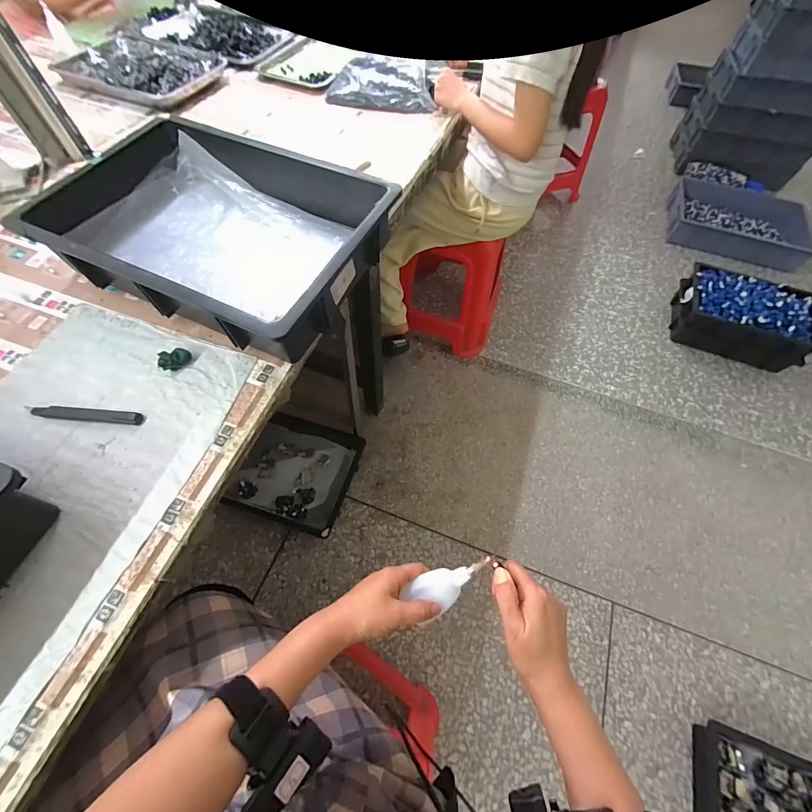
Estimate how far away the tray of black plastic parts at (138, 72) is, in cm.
88.3
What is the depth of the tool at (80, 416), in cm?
44.9
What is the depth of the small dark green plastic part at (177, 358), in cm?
48.1
